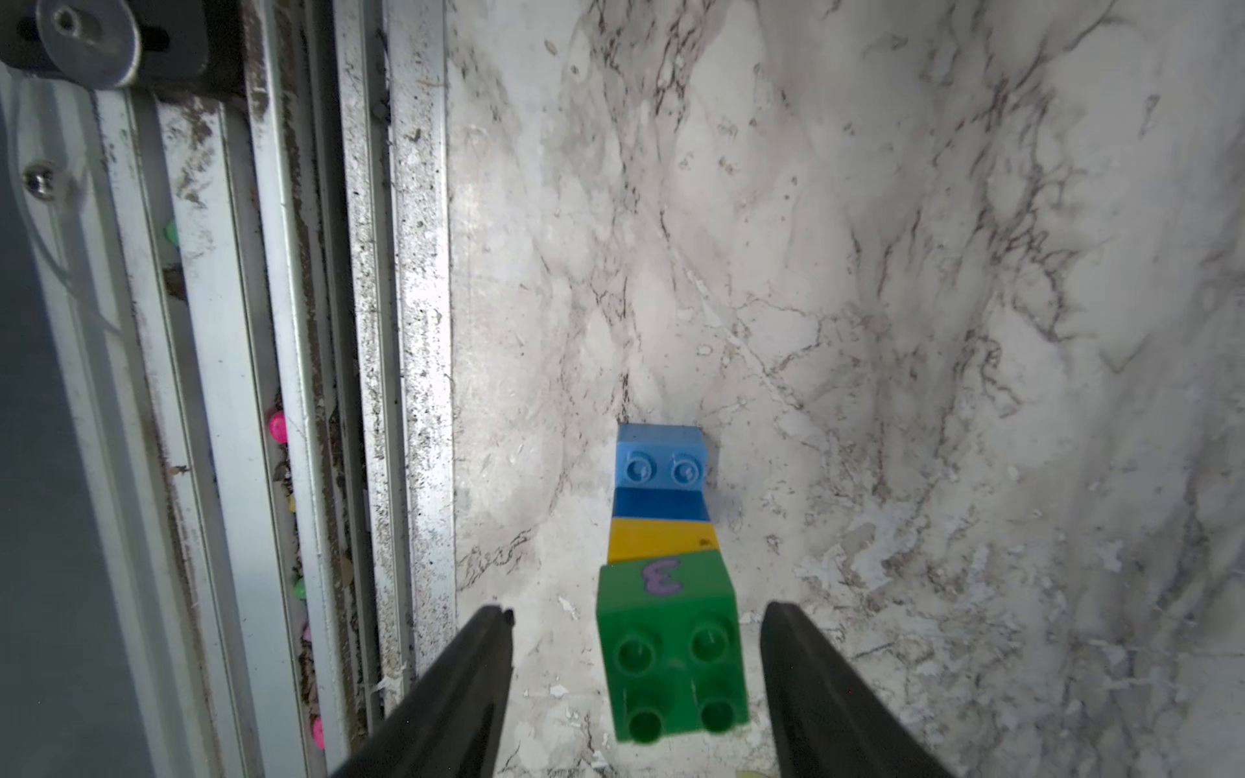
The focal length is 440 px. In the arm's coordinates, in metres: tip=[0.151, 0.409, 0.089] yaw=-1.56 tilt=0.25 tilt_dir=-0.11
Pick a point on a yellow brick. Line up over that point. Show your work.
Yellow brick: at (642, 539)
Going straight down, the gripper lands at: (628, 632)
Offset right in the picture ≈ 0.005 m
Offset up in the picture ≈ 0.004 m
Picture right, in the arm's axes = (cos(yaw), sin(yaw)) = (cos(-1.56), sin(-1.56)) = (0.011, -1.000)
Picture up, in the arm's axes = (-sin(yaw), cos(yaw)) = (1.000, 0.011)
Move = offset right × picture right + offset up × picture up = 0.005 × (0.011, -1.000) + 0.004 × (1.000, 0.011) = (0.004, -0.005) m
Goal = tip + move = (0.151, 0.409) + (0.004, -0.005) = (0.155, 0.404) m
Distance to move = √(0.004² + (-0.005)²) = 0.006 m
Lined up already (within 0.02 m)? 0.006 < 0.02, so yes
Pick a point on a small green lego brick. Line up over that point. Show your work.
Small green lego brick: at (668, 617)
Going straight down, the gripper lands at: (628, 632)
Offset right in the picture ≈ 0.009 m
Offset up in the picture ≈ 0.003 m
Picture right, in the arm's axes = (cos(yaw), sin(yaw)) = (cos(-1.56), sin(-1.56)) = (0.011, -1.000)
Picture up, in the arm's axes = (-sin(yaw), cos(yaw)) = (1.000, 0.011)
Move = offset right × picture right + offset up × picture up = 0.009 × (0.011, -1.000) + 0.003 × (1.000, 0.011) = (0.003, -0.009) m
Goal = tip + move = (0.151, 0.409) + (0.003, -0.009) = (0.154, 0.400) m
Distance to move = √(0.003² + (-0.009)²) = 0.009 m
Lined up already (within 0.02 m)? 0.009 < 0.02, so yes
